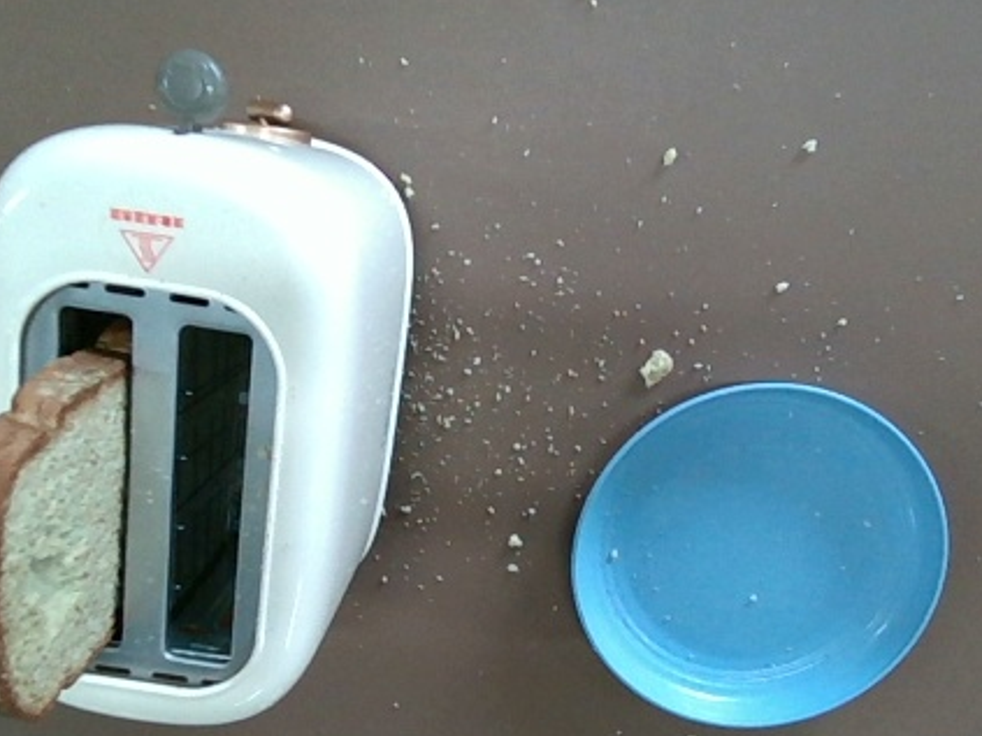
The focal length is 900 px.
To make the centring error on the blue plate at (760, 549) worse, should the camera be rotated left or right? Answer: left
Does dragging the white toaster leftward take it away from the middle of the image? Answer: yes
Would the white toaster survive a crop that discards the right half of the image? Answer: yes
